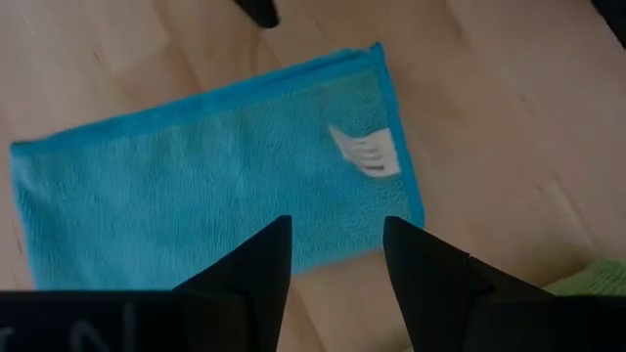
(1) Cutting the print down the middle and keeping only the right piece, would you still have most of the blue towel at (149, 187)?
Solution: No
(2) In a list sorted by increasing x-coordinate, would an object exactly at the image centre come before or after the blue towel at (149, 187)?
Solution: After
